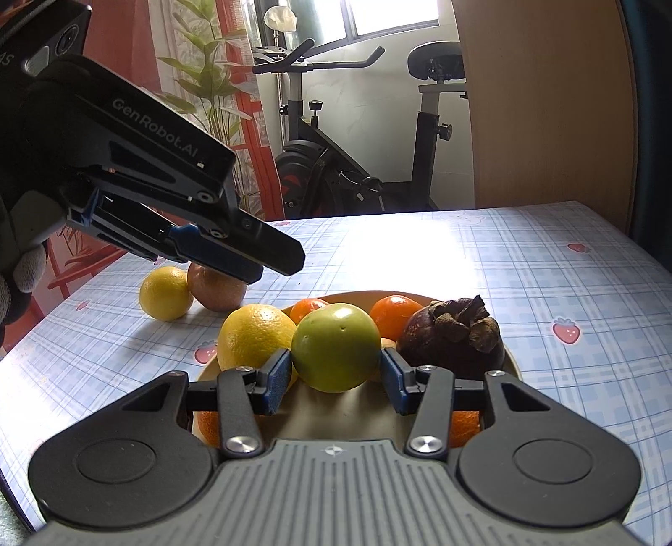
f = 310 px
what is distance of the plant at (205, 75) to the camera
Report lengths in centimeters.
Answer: 87.5
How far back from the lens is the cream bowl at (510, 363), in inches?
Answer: 5.7
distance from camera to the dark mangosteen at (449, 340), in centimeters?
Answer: 13.8
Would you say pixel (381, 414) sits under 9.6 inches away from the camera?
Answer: yes
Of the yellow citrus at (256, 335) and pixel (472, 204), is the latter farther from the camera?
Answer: yes
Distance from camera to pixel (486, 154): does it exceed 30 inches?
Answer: no
